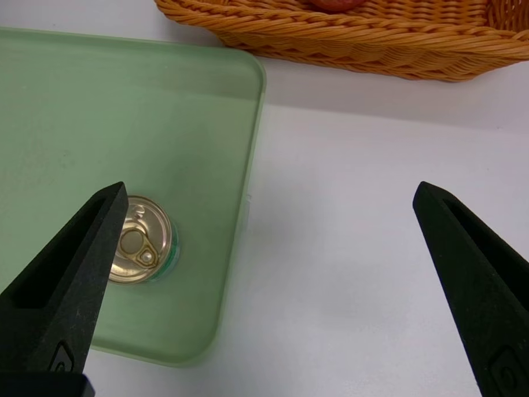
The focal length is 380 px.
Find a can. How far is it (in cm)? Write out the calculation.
Position in the image: (147, 252)
Opposite edges: (139, 282), (159, 205)
Span in pixels = sqrt((159 - 139)^2 + (282 - 205)^2) = 80 px
Physical span: about 5.7 cm
Depth = focal length * physical span / span in pixels = 380 * 5.7 / 80 = 27.1 cm
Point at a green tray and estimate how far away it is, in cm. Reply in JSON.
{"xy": [18, 117], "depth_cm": 35.1}
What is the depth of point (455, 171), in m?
0.300
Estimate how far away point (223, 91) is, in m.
0.337
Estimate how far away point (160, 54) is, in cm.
35.3
